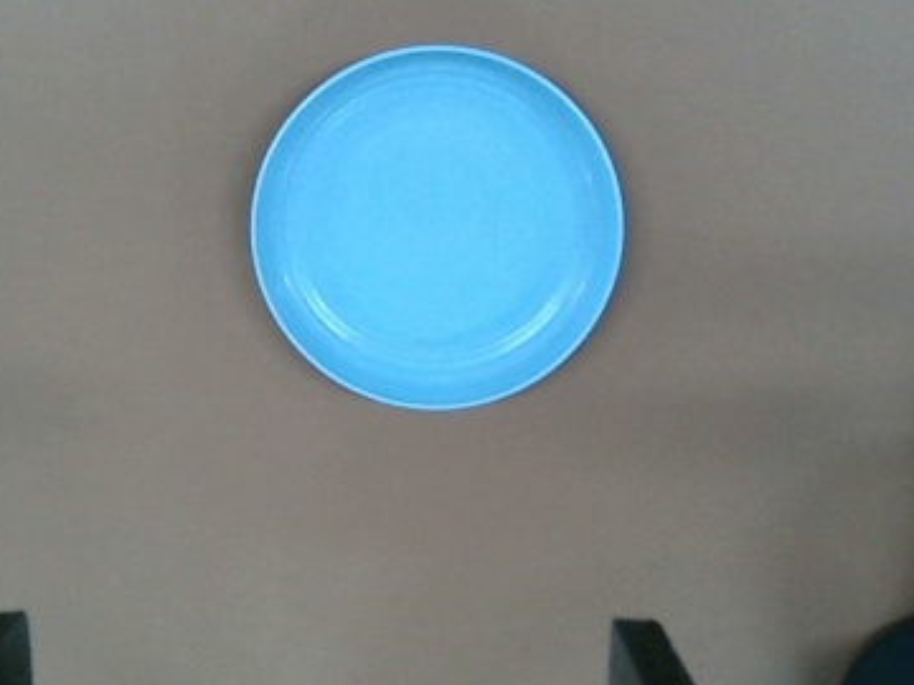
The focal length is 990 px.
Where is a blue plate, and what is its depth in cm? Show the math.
Pixel: (440, 227)
Edges: (250, 228), (625, 228)
Span in pixels = 625 - 250 = 375 px
Real span ≈ 20.1 cm
Depth = focal length · real span / span in pixels = 990 · 20.1 / 375 = 53.1 cm
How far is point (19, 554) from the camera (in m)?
0.603
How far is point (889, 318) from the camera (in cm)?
54.7
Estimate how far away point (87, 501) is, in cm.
59.2
